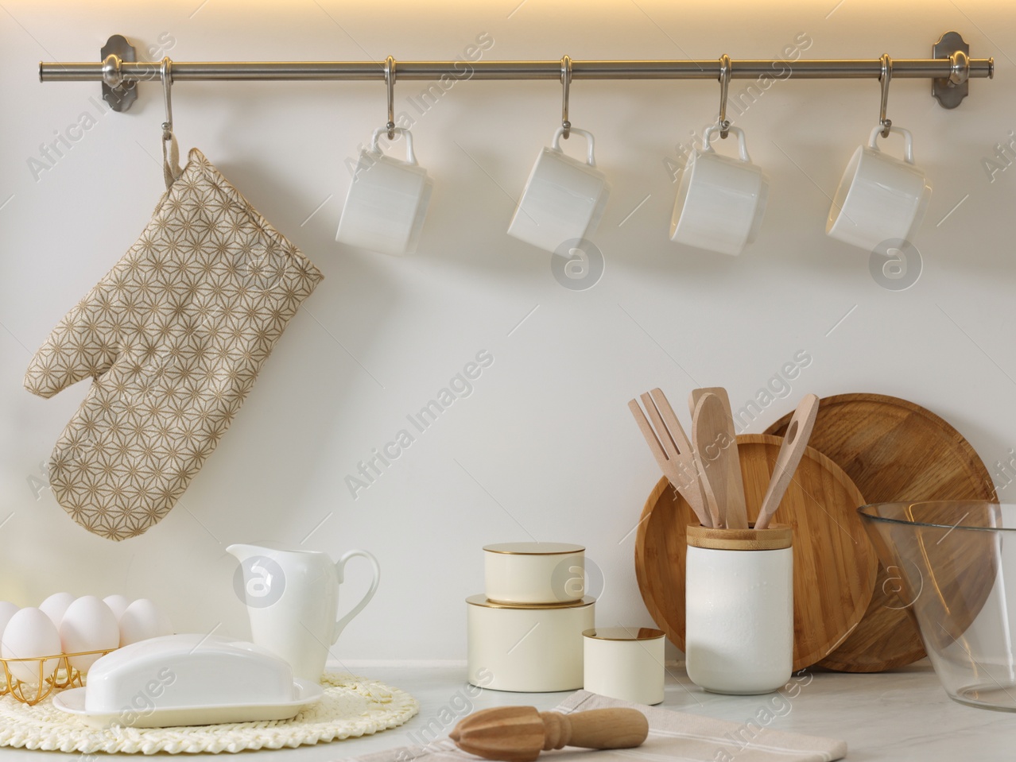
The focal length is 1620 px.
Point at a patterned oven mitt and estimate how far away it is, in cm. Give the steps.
Location: (166, 352)
Edge pixels: (82, 524), (242, 199)
Size in the image = sqrt((242 - 82)**2 + (524 - 199)**2) = 362 px
Physical size ~ 29.5 cm
Distance = focal length * physical size / size in the image = 1620 * 29.5 / 362 = 132.0 cm
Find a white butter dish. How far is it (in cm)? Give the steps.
Location: (188, 684)
Edge pixels: (53, 699), (320, 686)
Size in the image = sqrt((320 - 53)**2 + (699 - 686)**2) = 267 px
Physical size ~ 18.5 cm
Distance = focal length * physical size / size in the image = 1620 * 18.5 / 267 = 112.2 cm
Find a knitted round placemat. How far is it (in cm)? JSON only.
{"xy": [72, 733], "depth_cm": 109.7}
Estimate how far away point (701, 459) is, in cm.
123.4
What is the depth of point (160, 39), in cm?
135.1
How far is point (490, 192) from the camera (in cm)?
135.1
